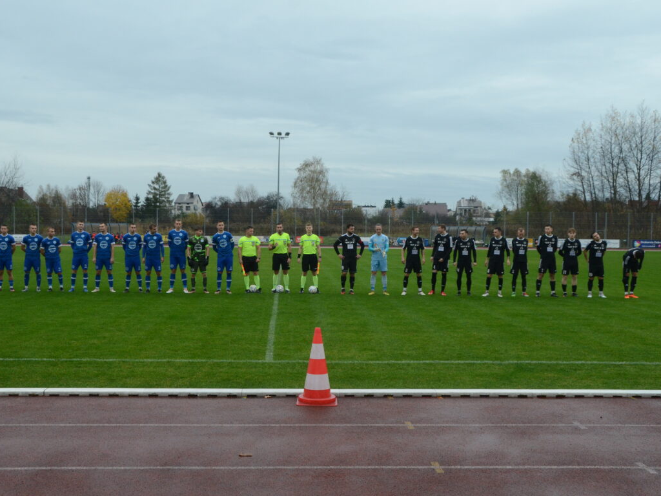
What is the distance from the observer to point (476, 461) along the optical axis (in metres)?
5.07

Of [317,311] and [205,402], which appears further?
[317,311]

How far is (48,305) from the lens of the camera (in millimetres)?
13949

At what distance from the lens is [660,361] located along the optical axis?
888 centimetres

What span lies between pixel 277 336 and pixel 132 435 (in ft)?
16.2

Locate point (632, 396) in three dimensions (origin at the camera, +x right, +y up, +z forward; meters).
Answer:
(3.44, -1.69, 6.97)

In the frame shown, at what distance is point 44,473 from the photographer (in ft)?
15.3

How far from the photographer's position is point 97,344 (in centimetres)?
950

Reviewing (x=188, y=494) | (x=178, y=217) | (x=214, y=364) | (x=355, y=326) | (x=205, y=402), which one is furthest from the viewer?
(x=178, y=217)

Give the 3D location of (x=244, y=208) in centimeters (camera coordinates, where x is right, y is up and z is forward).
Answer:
(-804, 370, 5633)

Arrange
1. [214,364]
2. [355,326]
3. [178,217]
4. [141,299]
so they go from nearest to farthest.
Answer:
[214,364] < [355,326] < [141,299] < [178,217]

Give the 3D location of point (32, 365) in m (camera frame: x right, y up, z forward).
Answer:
(-3.98, -1.57, 8.01)

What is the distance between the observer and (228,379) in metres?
7.52

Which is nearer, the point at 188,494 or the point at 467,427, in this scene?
the point at 188,494

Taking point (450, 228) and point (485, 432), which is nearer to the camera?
point (485, 432)

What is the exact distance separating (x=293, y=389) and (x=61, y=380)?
9.39 ft

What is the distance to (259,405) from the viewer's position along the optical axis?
6469 millimetres

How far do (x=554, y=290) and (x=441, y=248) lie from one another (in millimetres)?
3504

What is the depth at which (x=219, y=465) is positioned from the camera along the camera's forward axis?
488 centimetres

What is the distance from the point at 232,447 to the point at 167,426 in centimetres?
87

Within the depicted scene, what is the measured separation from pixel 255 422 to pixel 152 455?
117 centimetres

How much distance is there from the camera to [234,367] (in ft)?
26.6

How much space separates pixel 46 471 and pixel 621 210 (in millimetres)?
70884
